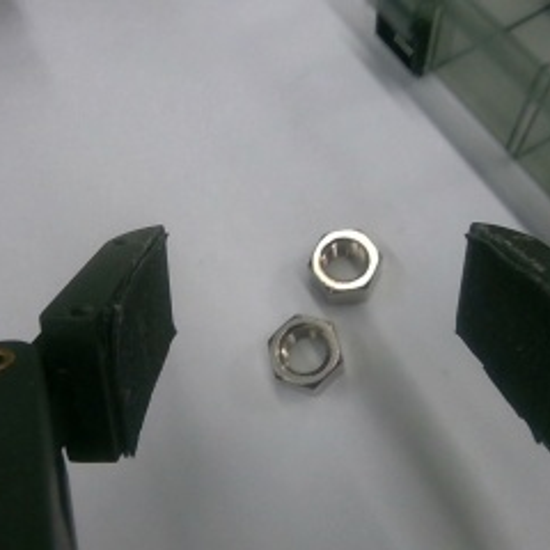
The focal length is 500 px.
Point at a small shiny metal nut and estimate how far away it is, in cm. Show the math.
Position in the image: (344, 244)
Opposite edges: (344, 230), (344, 301)
Size in pixels = 301 - 230 = 71 px
Real size: about 2.3 cm
Distance = focal length * real size / size in pixels = 500 * 2.3 / 71 = 16.2 cm
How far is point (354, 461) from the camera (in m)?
0.14
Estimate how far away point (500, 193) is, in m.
0.17
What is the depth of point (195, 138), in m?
0.19
